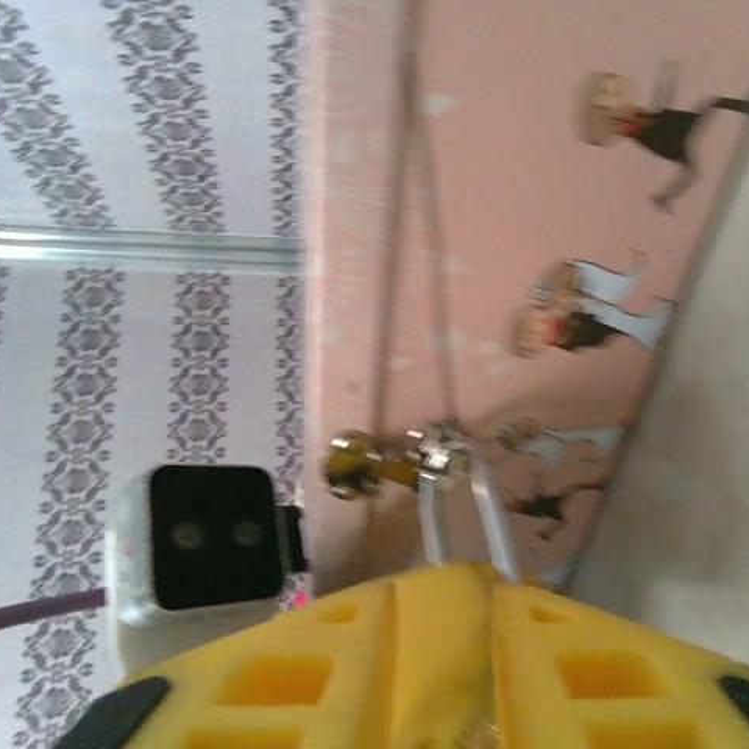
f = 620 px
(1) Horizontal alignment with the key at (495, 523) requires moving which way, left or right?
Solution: Should be right.
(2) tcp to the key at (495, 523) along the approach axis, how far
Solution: About 3.1 centimetres.
